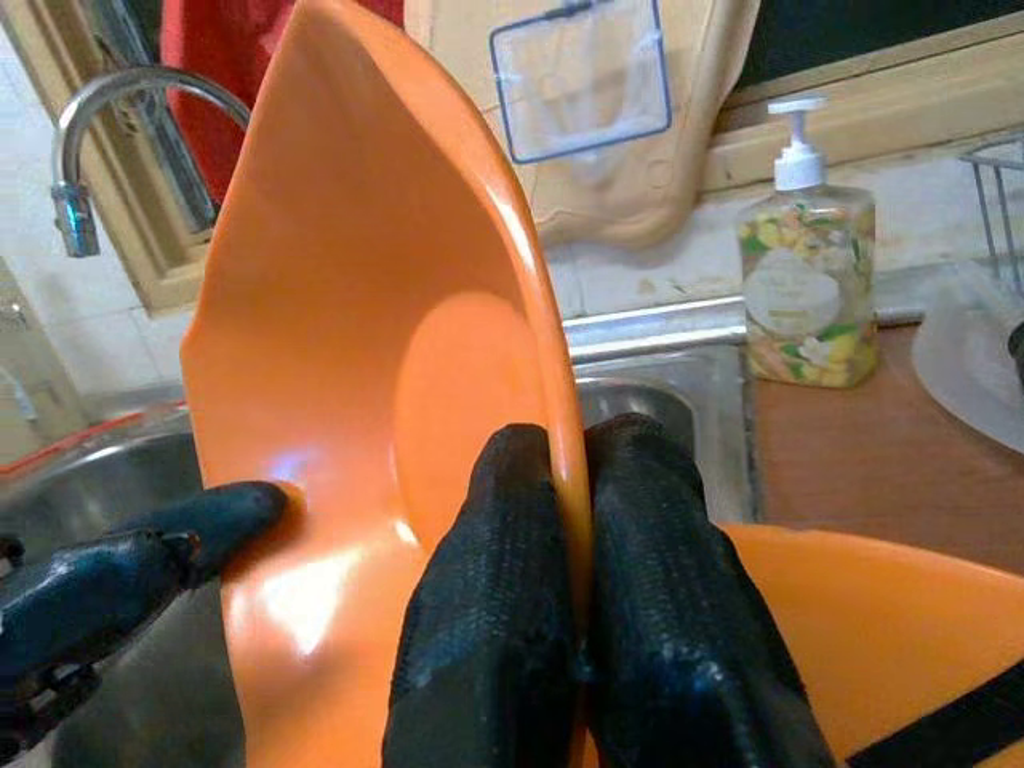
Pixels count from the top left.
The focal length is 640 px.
the label near x=794, y=300, width
2.3 inches
what is distance of the soap bottle near x=808, y=236 to the camera
15.3 inches
